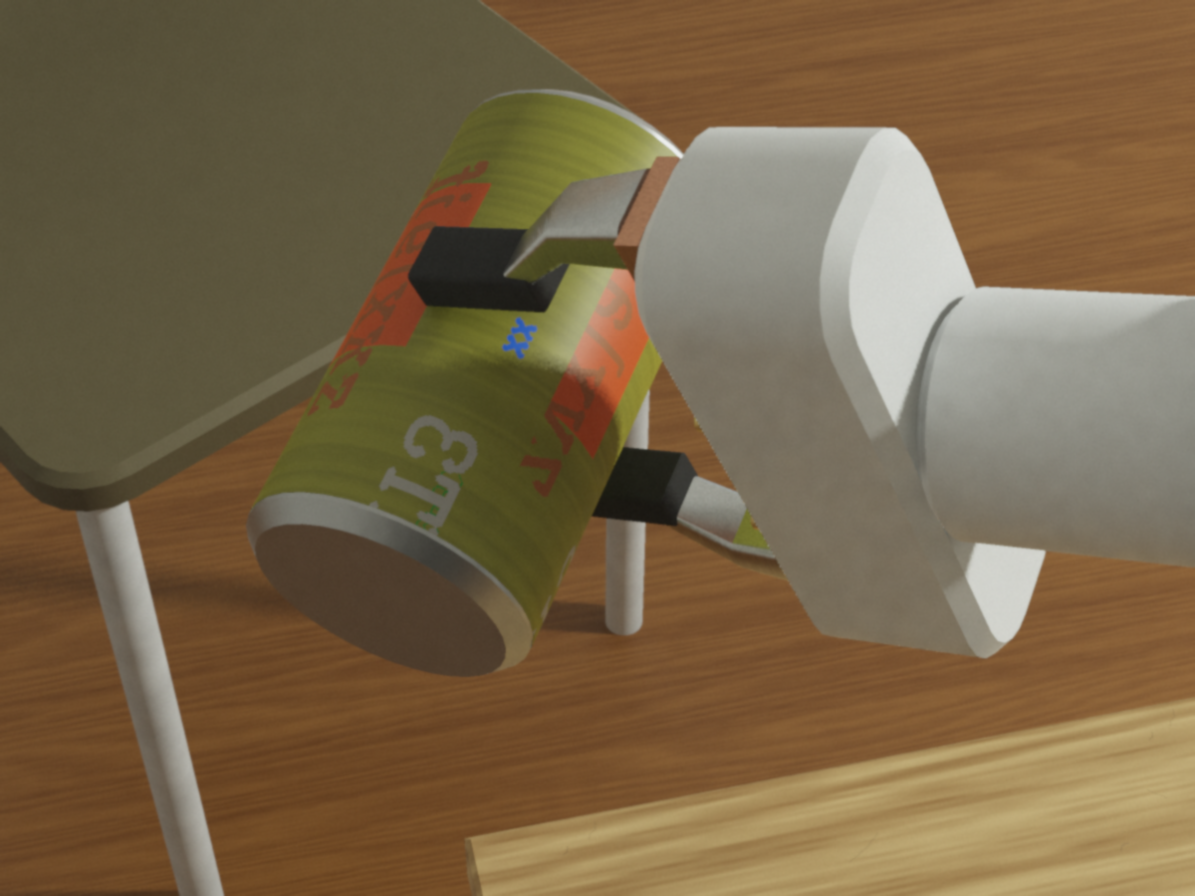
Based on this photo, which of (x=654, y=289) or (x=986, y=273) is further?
(x=986, y=273)

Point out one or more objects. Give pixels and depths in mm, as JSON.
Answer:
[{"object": "can", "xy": [466, 416], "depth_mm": 439}]

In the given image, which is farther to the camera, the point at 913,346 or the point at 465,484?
the point at 465,484

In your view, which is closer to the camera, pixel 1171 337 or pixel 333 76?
pixel 1171 337

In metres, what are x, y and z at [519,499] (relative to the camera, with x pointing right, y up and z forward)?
(-0.016, -0.010, 0.439)

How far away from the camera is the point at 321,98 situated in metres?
1.328

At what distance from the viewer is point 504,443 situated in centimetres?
44.0

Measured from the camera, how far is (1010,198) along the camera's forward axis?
1.962m

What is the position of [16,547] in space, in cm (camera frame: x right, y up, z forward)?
(-45.5, -7.8, 168.1)

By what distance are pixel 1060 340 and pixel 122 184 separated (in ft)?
3.159

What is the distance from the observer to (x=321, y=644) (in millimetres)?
1618

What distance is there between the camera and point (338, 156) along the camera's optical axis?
129.0 centimetres

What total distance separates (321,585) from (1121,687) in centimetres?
123.0

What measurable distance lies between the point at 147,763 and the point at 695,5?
1.121 metres

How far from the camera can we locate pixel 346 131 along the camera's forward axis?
1.306 meters

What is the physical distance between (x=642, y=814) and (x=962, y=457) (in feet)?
1.301

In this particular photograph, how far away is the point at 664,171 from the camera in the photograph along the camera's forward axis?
408mm

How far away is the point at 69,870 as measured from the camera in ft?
4.874
